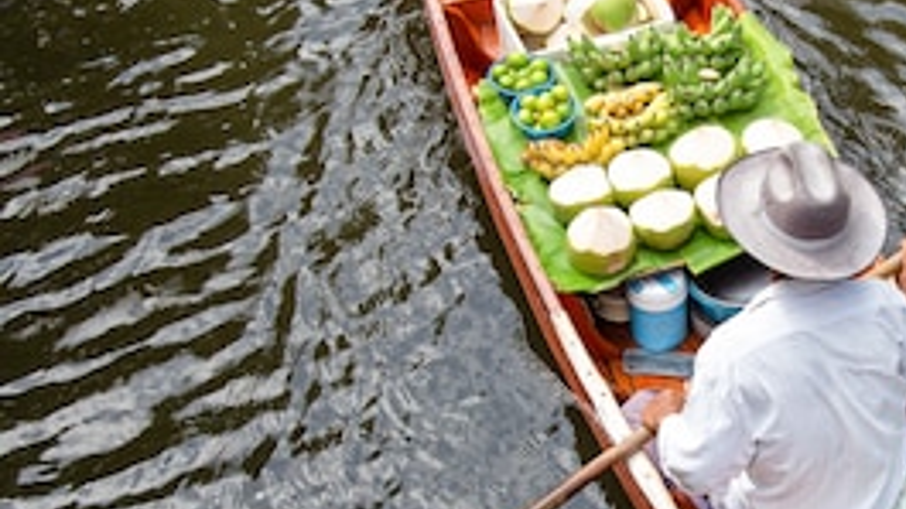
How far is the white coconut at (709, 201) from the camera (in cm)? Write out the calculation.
Edge pixels: (710, 174), (712, 233)
Real size ≈ 26.9 cm
Apparent size = √((712 − 710)² + (233 − 174)²) = 59 px
Focal length ≈ 1780 px
Distance from the camera = focal length × real size / apparent size = 1780 × 26.9 / 59 = 811.6 cm
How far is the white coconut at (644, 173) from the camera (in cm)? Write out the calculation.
Edge pixels: (609, 185), (667, 159)
Real size ≈ 29.7 cm
Apparent size = √((667 − 609)² + (185 − 159)²) = 64 px
Distance from the camera = focal length × real size / apparent size = 1780 × 29.7 / 64 = 826.0 cm
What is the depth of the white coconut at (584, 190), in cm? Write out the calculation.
Edge pixels: (551, 203), (608, 178)
Real size ≈ 29.4 cm
Apparent size = √((608 − 551)² + (203 − 178)²) = 62 px
Distance from the camera = focal length × real size / apparent size = 1780 × 29.4 / 62 = 844.1 cm
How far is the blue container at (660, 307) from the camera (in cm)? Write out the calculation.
Edge pixels: (657, 272), (657, 354)
Real size ≈ 37.5 cm
Apparent size = 354 − 272 = 82 px
Distance from the camera = focal length × real size / apparent size = 1780 × 37.5 / 82 = 814.0 cm
